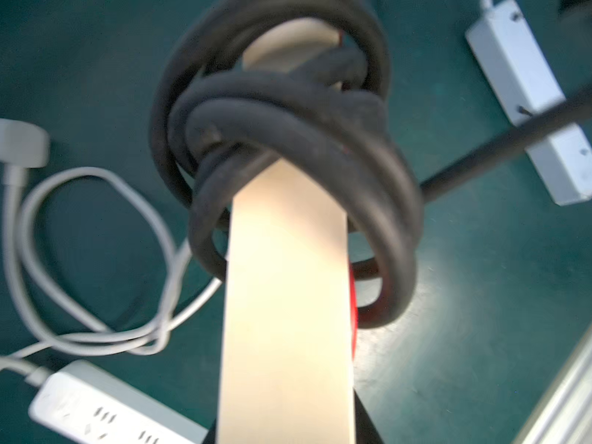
Question: Give me the range from the camera to pixel (x=54, y=106). Give it in millimeters. Number only.
Answer: 234

Question: Tell me how far into the scene the cream power strip at (x=285, y=308) sits, measured from the camera. Give it in millimeters. Number only.
Answer: 63

Question: Camera-to-pixel (x=44, y=72) range? Give it in millimeters. Number only.
Answer: 236

